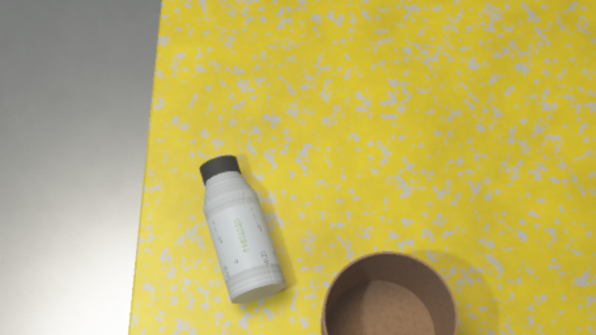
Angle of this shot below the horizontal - 70°
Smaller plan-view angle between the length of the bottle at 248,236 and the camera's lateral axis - 72°
